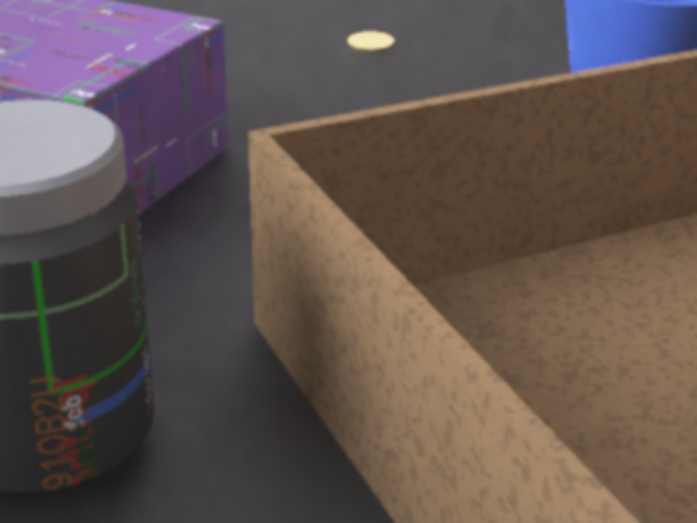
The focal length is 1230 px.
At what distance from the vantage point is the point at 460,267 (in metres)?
0.460

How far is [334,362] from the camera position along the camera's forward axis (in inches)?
14.61

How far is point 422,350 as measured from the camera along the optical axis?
1.015 ft

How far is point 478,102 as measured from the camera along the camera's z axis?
427 millimetres

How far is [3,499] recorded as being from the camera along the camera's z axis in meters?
0.362

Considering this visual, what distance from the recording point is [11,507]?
0.359 metres

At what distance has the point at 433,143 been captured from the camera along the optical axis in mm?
427
